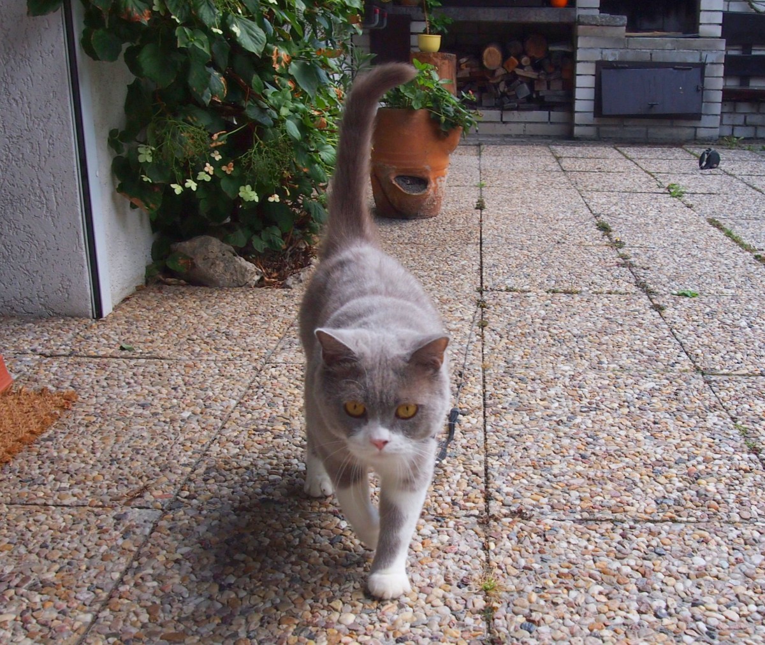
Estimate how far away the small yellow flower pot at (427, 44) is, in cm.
740.6
